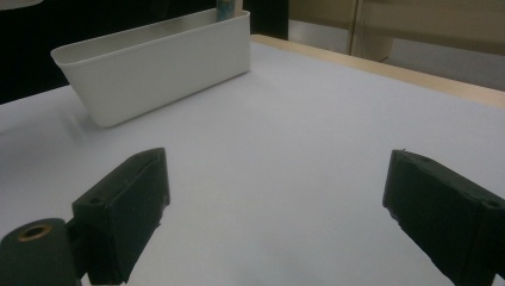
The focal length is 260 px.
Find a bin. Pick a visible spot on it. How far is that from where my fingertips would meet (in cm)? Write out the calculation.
Where the fingertips would meet: at (272, 158), depth ~ 11.2 cm
Bin: at (161, 58), depth ~ 34.8 cm
Forward = object depth - fingertip depth = 34.8 - 11.2 = 23.6 cm
Right of the fingertips ~ -13.1 cm
Down from the fingertips ~ -11.9 cm
Distance = sqrt(forward**2 + right**2 + down**2) = sqrt(23.6**2 + (-13.1)**2 + (-11.9)**2) = 29.5 cm
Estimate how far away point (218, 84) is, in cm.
42.9
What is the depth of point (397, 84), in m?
0.381
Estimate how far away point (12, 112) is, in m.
0.414
